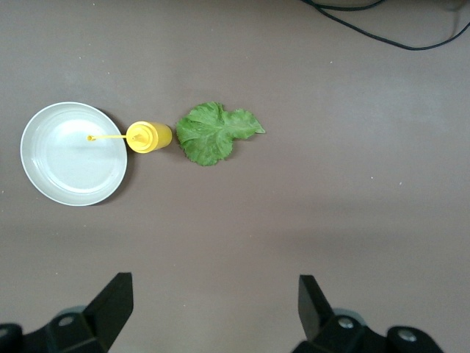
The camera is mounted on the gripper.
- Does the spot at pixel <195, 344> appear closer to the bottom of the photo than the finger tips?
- Yes.
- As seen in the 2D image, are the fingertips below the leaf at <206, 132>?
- Yes.
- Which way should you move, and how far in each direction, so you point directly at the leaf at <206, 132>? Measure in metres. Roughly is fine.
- You'd go 0.04 metres to the left and 0.10 metres up.
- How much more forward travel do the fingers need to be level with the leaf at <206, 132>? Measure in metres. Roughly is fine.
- Approximately 0.40 metres.
